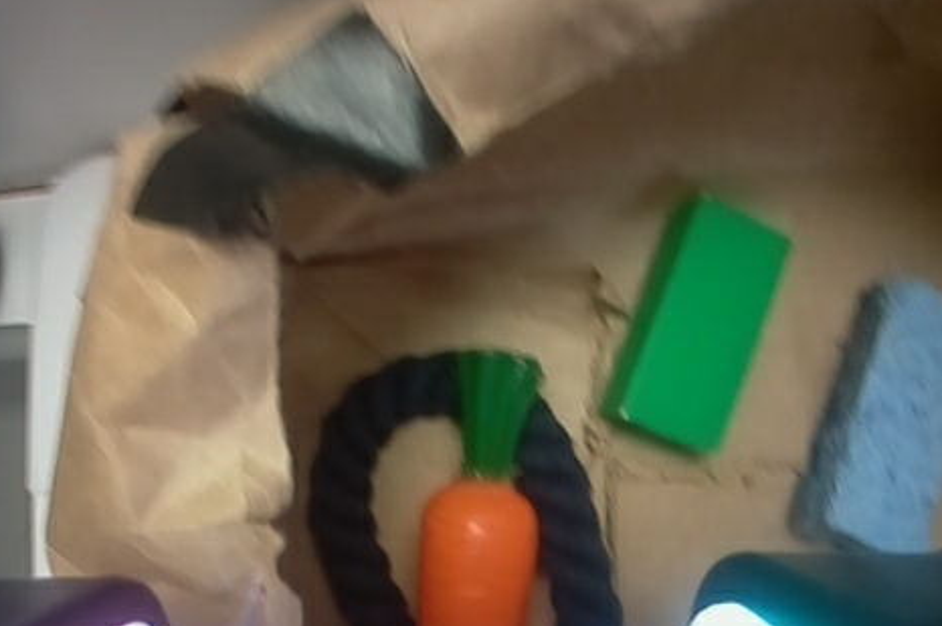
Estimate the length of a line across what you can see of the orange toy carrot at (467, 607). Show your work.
Actual size ≈ 2.6 cm
Opposite edges: (420, 604), (529, 611)
Apparent size = sqrt((529 - 420)^2 + (611 - 604)^2) = 109 px
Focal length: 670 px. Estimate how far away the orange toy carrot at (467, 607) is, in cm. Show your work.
Depth = focal length * actual size / apparent size = 670 * 2.6 / 109 = 16.0 cm
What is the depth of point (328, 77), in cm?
8.2
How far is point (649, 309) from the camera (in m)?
0.169
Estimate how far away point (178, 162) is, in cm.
7.9
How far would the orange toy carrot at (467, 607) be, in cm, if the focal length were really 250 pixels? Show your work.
Depth = focal length * actual size / apparent size = 250 * 2.6 / 109 = 6.0 cm
